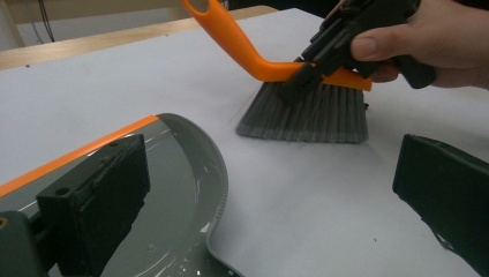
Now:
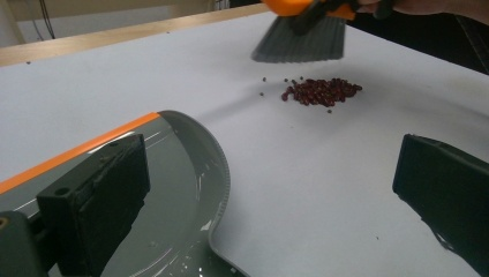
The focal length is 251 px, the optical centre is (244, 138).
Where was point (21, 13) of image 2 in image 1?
[20, 15]
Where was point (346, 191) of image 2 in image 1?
[344, 192]
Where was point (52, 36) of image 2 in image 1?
[51, 39]
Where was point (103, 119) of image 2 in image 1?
[102, 122]
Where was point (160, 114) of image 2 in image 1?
[159, 117]
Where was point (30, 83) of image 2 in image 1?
[29, 86]
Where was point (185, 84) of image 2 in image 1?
[183, 87]
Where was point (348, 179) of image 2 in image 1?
[346, 181]
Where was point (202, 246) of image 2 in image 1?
[200, 249]
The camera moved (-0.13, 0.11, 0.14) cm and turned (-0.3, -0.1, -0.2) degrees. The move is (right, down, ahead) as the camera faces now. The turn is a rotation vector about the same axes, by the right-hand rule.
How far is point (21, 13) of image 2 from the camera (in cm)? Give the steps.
In image 1: (20, 15)
Lens distortion: small
With the camera's turn undone = (20, 15) rotated by (0.3, 0.1, 0.2) degrees = (21, 13)
Parallax in x = 21 - 21 = 0 px, too small to triangulate
Depth by eye ≈ 114.8 cm
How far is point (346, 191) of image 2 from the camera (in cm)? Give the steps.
In image 1: (344, 192)
Lens distortion: small
With the camera's turn undone = (344, 192) rotated by (0.3, 0.1, 0.2) degrees = (344, 191)
Parallax in x = 344 - 346 = -2 px, too small to triangulate
Depth by eye ≈ 22.6 cm
